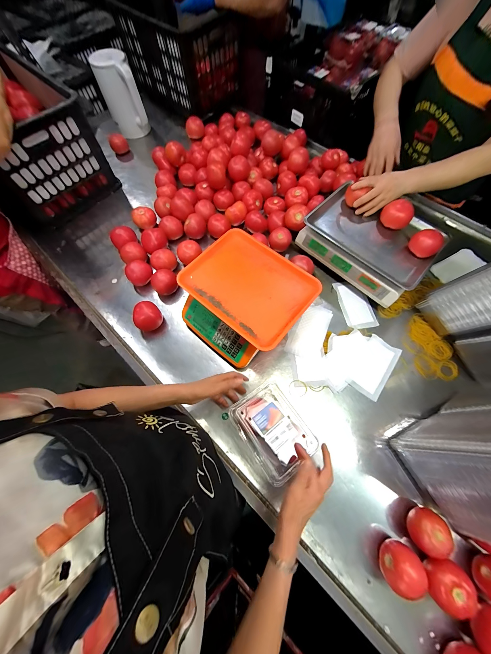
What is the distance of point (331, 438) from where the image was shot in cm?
52.0

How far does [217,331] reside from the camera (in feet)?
1.817

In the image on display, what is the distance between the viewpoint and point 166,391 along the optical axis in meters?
0.431

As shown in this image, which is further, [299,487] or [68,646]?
[299,487]

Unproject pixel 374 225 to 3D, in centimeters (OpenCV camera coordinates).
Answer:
(37.8, -29.7, 63.1)

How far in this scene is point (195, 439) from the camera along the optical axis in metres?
0.355

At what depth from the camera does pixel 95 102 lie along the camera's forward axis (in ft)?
3.522

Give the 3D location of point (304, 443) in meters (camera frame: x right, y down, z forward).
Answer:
(0.119, 0.238, 0.438)

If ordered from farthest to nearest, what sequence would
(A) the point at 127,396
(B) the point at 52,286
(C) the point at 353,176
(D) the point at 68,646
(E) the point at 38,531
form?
(B) the point at 52,286 > (C) the point at 353,176 > (A) the point at 127,396 > (E) the point at 38,531 > (D) the point at 68,646

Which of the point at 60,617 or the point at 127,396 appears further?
the point at 127,396

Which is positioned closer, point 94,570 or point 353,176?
point 94,570

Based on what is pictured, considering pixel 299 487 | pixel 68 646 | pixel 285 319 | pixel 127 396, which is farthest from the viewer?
pixel 285 319

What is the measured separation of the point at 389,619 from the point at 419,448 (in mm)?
320

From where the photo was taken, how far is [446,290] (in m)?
0.532

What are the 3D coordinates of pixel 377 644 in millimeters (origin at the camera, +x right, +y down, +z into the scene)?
(235, 566, 383)

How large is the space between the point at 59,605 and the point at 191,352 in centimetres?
46.6

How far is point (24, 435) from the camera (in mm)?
194

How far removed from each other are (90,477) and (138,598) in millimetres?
96

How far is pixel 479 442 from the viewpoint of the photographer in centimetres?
32.3

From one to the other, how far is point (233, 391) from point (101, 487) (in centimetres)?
35.1

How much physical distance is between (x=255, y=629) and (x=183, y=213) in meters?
0.950

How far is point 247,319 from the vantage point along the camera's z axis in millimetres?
508

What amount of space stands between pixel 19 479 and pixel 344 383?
57.9 centimetres
